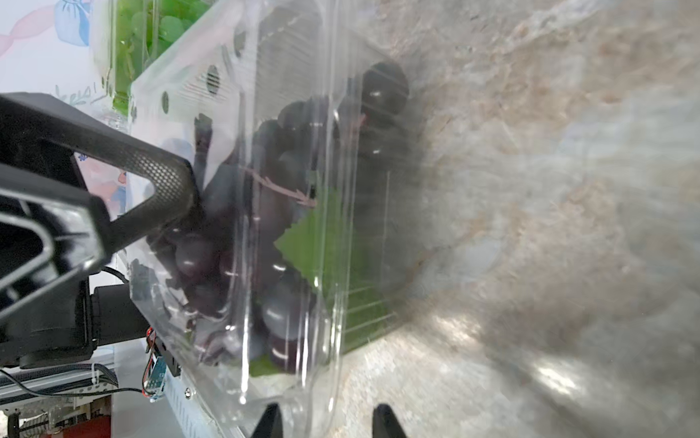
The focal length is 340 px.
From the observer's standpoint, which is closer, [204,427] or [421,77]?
[421,77]

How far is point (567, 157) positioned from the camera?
124 mm

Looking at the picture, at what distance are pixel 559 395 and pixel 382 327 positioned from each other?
83 millimetres

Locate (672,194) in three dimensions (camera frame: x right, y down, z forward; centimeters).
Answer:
(9.6, -0.7, 10.4)

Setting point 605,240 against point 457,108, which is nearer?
point 605,240

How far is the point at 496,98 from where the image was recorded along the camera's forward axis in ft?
0.465

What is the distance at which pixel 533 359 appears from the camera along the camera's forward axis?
130mm

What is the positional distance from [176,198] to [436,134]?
0.116 m

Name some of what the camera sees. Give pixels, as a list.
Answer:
- dark purple grapes [199, 252]
- green leaf [314, 242]

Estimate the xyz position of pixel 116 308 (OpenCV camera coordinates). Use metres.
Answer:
(-0.263, 0.094, 0.368)

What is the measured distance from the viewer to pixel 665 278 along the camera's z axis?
0.105m

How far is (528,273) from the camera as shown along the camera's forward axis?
13.2cm

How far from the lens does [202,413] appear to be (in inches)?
13.62

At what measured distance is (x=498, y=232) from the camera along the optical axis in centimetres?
14.0

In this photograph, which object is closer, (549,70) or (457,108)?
(549,70)

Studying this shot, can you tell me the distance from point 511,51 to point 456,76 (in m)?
0.024

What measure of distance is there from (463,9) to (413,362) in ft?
0.509

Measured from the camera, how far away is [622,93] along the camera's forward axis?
113mm
